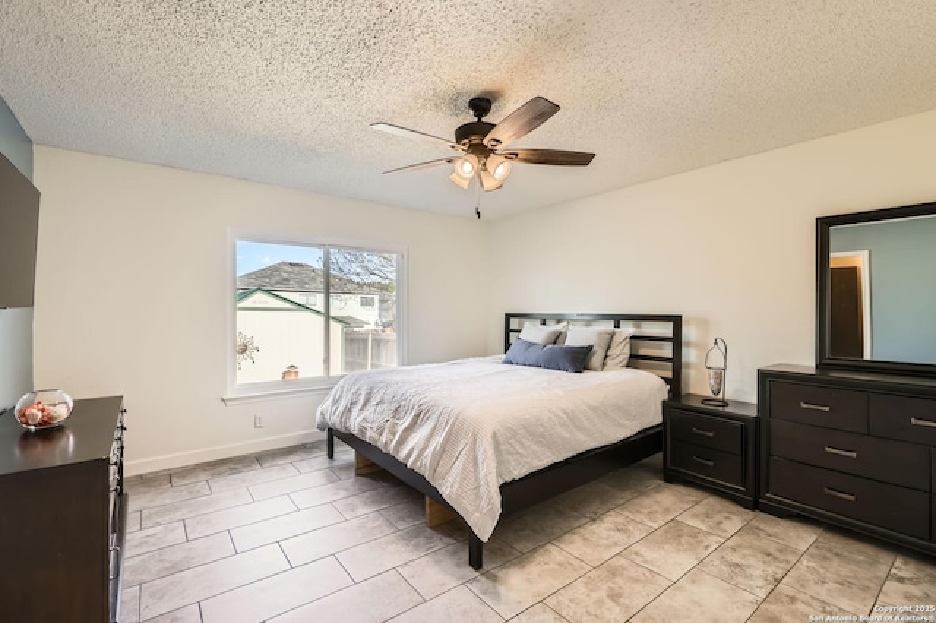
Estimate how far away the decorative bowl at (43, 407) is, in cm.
186.8
